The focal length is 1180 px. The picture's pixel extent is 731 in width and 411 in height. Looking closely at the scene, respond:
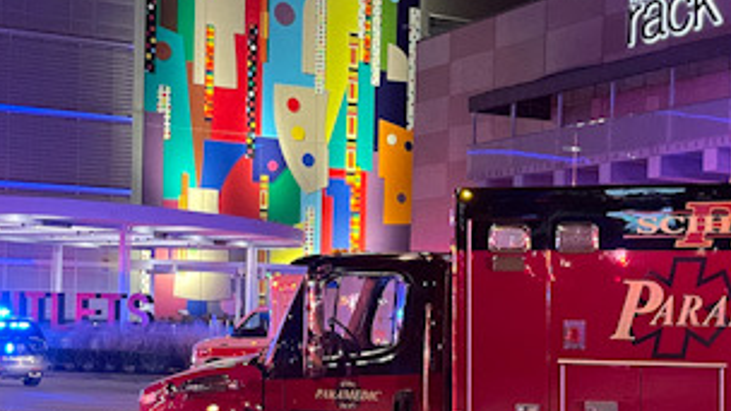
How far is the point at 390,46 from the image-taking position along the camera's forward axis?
6060cm

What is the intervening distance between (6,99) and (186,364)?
82.1ft

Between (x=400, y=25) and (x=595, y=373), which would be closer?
(x=595, y=373)

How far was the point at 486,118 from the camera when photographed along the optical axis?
44.8 metres

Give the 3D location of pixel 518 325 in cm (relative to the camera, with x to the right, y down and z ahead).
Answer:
(107, 85, 823)

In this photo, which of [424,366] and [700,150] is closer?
[424,366]

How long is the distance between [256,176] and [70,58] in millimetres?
10186

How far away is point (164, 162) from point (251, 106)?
16.7 feet

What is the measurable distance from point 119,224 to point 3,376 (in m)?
11.7

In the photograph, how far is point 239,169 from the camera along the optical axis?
185 ft

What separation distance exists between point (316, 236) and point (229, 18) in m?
11.3

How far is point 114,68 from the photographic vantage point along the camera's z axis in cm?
5349

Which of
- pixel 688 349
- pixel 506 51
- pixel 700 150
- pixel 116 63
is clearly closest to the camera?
pixel 688 349

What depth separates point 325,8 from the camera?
5913 centimetres

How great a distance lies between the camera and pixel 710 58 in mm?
32513

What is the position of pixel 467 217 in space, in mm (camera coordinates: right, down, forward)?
(728, 88, 8390)

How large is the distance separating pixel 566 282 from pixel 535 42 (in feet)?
114

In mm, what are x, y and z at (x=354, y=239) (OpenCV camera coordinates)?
(-539, 1698, 58752)

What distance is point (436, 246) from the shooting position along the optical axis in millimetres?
46099

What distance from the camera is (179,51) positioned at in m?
55.8

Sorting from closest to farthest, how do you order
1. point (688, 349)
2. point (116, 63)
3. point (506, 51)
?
1. point (688, 349)
2. point (506, 51)
3. point (116, 63)

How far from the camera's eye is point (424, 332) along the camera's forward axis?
854 centimetres

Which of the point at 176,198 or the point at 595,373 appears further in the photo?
the point at 176,198
